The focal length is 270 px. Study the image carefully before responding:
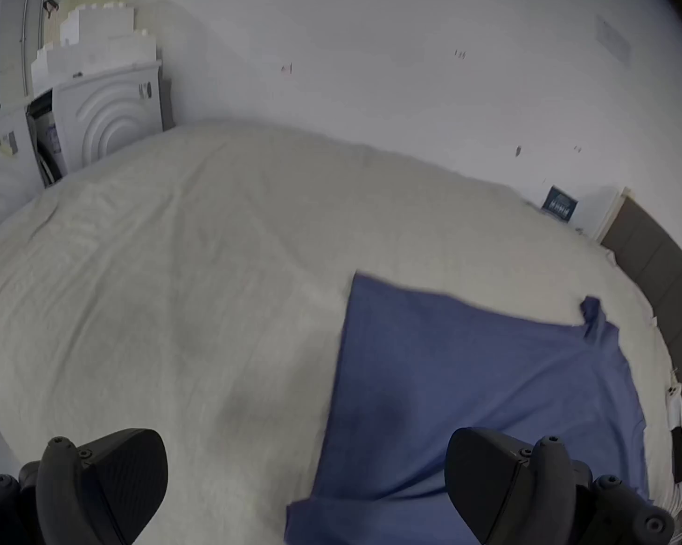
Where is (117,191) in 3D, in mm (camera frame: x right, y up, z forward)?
(-478, 198, 425)

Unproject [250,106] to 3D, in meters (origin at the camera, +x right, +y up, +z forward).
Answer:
(-0.371, 0.754, 0.988)

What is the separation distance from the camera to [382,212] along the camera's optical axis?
48.9 centimetres

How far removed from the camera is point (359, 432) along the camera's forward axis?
200mm

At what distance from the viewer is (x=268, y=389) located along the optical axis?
0.699 feet

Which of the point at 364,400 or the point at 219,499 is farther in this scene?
the point at 364,400

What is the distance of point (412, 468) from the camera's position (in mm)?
183

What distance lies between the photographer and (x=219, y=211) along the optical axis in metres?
0.402

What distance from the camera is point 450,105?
0.848m

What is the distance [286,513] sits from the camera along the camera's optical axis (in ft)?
0.454

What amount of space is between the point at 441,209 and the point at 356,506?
571mm

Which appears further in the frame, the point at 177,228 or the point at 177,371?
the point at 177,228

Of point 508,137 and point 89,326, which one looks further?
point 508,137

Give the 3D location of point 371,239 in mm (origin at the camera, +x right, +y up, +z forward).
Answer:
(47, 52, 411)

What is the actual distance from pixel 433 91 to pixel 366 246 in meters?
0.854

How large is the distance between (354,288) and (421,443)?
191 mm

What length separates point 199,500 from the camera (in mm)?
128

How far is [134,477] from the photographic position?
43 mm

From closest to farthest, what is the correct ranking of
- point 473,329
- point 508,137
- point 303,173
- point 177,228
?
point 473,329 < point 177,228 < point 303,173 < point 508,137

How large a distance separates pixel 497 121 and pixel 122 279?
1.229 m

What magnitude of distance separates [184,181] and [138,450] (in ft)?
1.838

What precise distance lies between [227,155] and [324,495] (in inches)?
28.46

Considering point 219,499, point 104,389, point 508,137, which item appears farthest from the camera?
point 508,137
